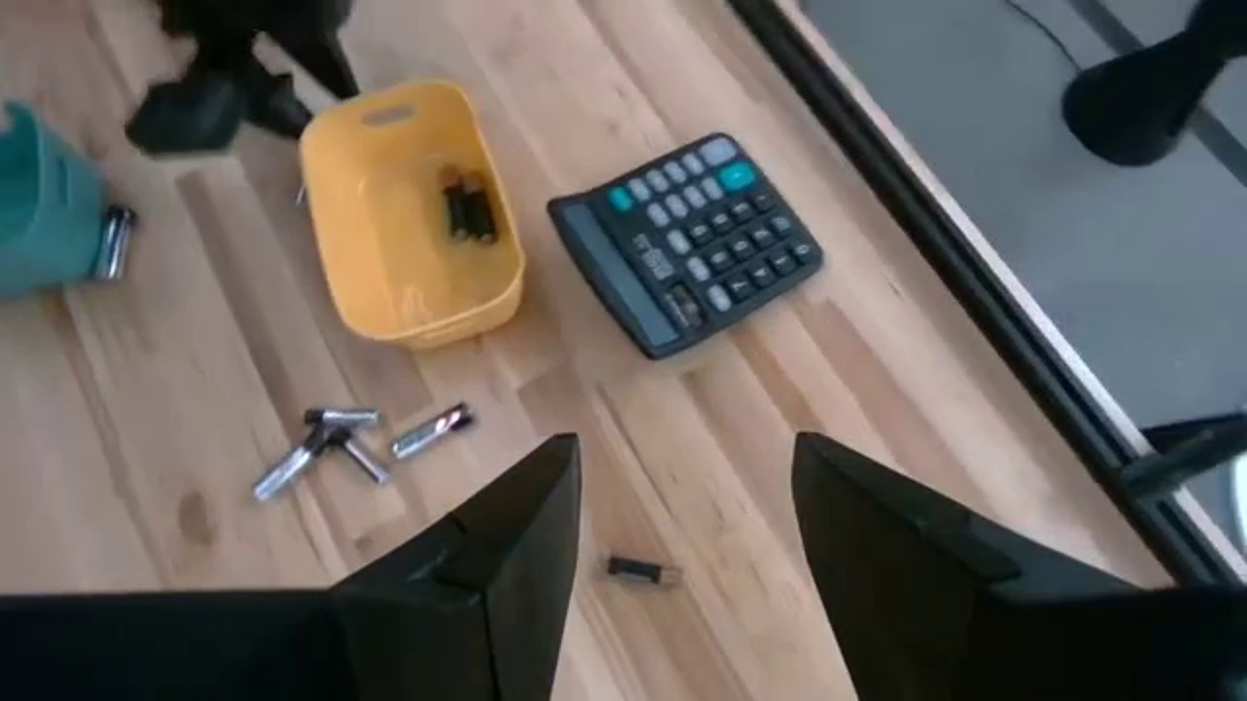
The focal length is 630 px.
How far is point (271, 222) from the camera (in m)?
0.419
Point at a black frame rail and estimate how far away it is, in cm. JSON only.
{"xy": [1154, 513], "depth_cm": 36.3}
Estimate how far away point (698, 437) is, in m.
0.386
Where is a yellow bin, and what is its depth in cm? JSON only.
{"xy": [425, 289], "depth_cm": 40.7}
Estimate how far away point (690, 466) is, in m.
0.381
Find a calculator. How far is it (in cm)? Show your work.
Location: (690, 244)
Edge pixels: (642, 166), (737, 320)
Apparent span = √((737 − 642)² + (320 − 166)²) = 181 px
Physical span ≈ 11.7 cm
Distance from the camera = focal length × physical span ÷ apparent span = 630 × 11.7 ÷ 181 = 40.7 cm
